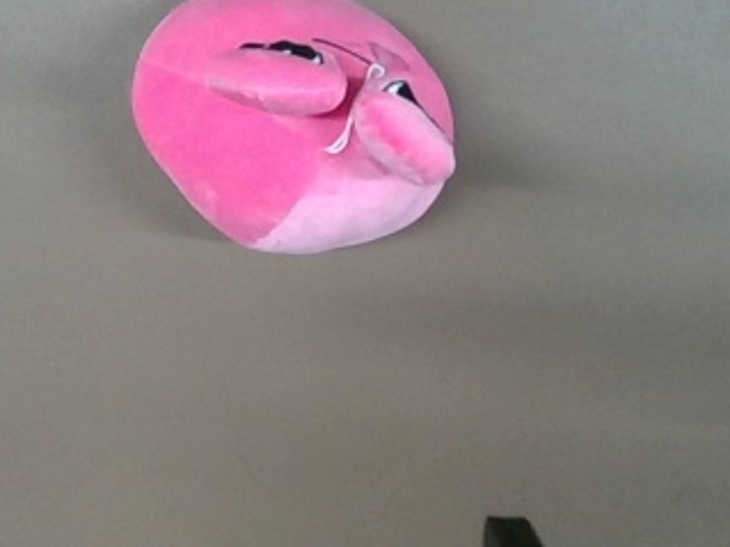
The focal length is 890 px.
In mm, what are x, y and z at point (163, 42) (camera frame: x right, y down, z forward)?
(-112, -128, 479)

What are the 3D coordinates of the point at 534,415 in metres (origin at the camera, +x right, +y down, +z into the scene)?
(0.117, 0.099, 0.640)

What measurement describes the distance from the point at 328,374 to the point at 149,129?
0.218 metres

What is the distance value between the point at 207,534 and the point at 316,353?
0.158m

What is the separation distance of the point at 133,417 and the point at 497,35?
354 millimetres

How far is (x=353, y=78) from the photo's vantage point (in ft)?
1.393

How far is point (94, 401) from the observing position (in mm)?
605

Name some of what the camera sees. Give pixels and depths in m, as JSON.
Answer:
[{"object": "pink toy", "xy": [294, 120], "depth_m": 0.426}]

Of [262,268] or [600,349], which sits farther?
[600,349]

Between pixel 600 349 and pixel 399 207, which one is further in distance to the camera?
pixel 600 349

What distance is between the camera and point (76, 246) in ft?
1.889

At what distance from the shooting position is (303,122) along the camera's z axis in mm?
427

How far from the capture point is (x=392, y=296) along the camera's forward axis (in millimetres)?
607

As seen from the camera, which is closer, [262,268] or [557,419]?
[262,268]

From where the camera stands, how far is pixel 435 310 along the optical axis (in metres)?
0.613

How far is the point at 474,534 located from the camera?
658 mm

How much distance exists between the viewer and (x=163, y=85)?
1.552 feet

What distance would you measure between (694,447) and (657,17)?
30.1 centimetres
